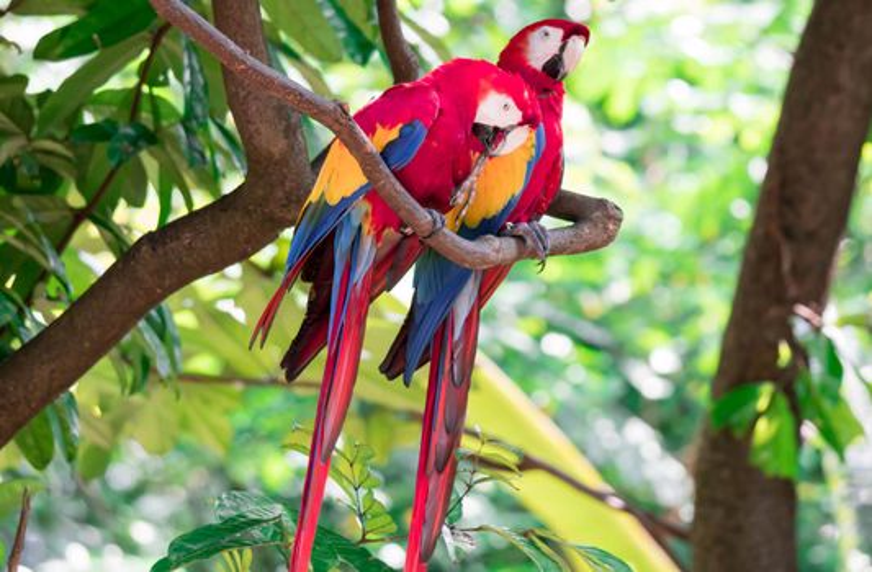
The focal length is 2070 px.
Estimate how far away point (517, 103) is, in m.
2.787
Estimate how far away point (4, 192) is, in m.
3.275
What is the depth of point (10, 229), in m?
3.189
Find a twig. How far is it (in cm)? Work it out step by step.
Pixel: (115, 169)
Endpoints: (30, 299), (167, 25)
Size in pixels = √((167 − 30)² + (299 − 25)²) = 306 px
Real size ≈ 49.0 cm
Depth = focal length × real size / size in pixels = 2070 × 49.0 / 306 = 331.5 cm
